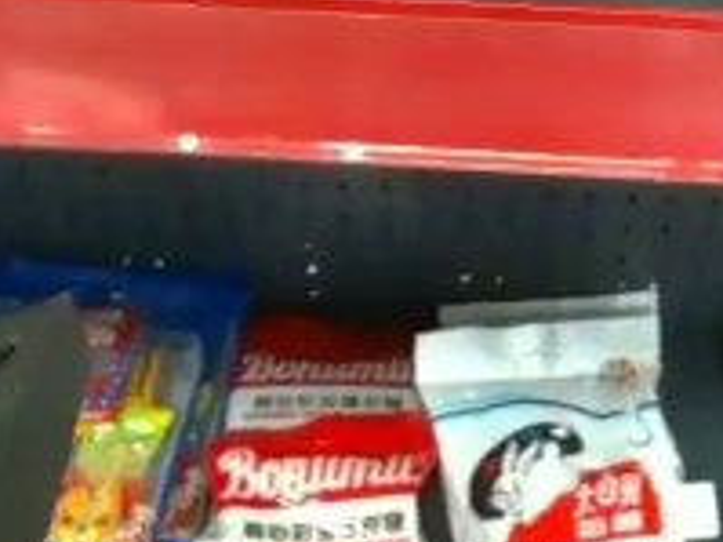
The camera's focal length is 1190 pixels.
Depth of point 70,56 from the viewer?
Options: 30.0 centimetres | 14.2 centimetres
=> 30.0 centimetres
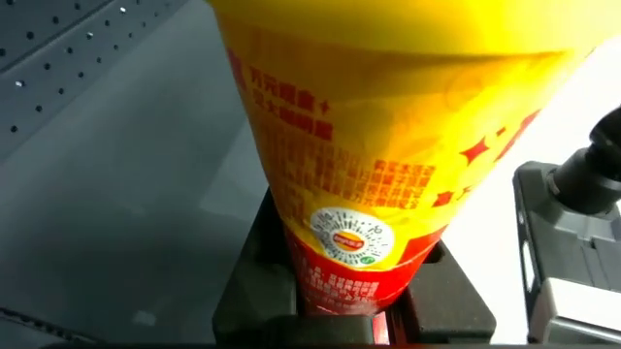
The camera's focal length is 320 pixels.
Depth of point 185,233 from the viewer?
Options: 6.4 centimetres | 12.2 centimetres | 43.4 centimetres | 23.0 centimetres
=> 23.0 centimetres
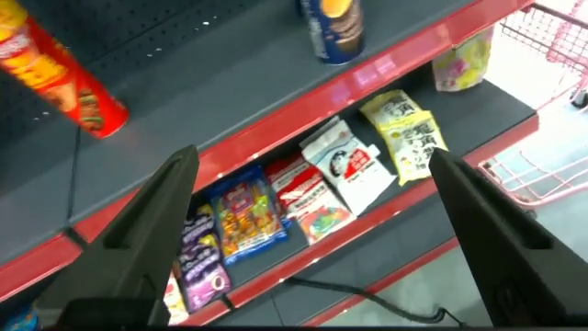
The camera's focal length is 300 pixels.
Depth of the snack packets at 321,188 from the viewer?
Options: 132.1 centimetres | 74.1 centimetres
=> 74.1 centimetres
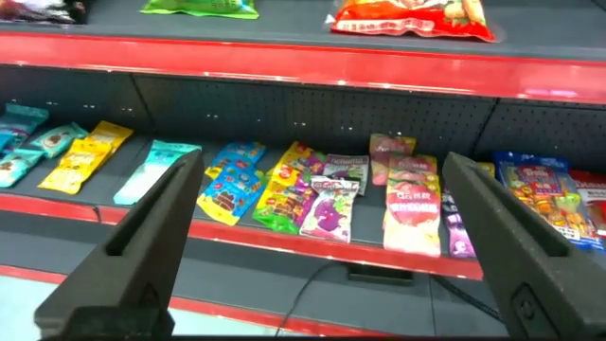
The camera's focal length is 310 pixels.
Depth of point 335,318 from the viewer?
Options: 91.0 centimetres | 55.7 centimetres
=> 91.0 centimetres
